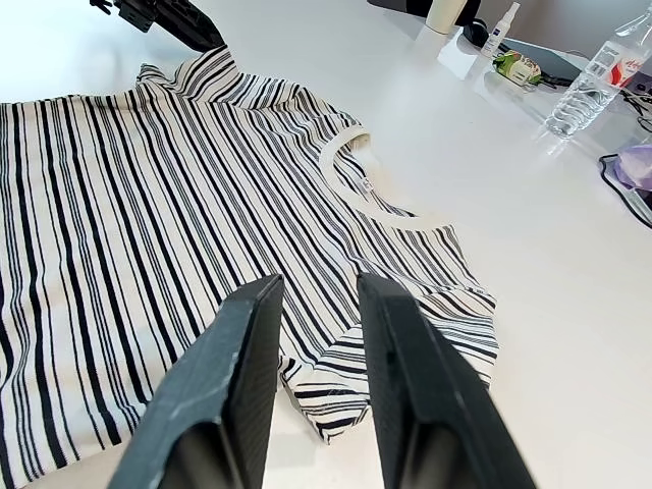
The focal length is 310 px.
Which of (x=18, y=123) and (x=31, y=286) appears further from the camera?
(x=18, y=123)

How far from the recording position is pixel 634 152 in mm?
487

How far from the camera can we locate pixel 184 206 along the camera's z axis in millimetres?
238

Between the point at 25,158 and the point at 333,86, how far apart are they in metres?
0.356

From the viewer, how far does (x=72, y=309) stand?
0.172 metres

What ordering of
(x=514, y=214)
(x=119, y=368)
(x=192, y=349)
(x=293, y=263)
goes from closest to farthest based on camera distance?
1. (x=192, y=349)
2. (x=119, y=368)
3. (x=293, y=263)
4. (x=514, y=214)

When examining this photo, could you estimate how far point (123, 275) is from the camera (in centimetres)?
19.2

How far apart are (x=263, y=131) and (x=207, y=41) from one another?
0.127m

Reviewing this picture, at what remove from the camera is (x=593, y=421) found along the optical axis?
0.734 feet

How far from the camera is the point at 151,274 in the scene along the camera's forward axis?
0.197 m

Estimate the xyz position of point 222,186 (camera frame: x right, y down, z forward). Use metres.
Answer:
(-0.086, -0.063, 0.261)

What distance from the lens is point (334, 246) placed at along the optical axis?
25.1cm

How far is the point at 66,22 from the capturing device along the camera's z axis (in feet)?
1.170

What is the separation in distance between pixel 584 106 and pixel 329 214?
1.802ft

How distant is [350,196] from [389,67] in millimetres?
362

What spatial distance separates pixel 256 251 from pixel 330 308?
70mm

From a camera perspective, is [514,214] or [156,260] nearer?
[156,260]

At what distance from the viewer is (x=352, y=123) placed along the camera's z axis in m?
0.363

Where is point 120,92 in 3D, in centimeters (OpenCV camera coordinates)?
(-20.1, -16.7, 30.4)

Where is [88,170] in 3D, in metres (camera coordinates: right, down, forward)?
(-0.177, -0.068, 0.232)

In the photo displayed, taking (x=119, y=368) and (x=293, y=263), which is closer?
(x=119, y=368)

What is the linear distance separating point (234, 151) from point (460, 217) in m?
0.240

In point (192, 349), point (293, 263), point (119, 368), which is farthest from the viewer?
point (293, 263)
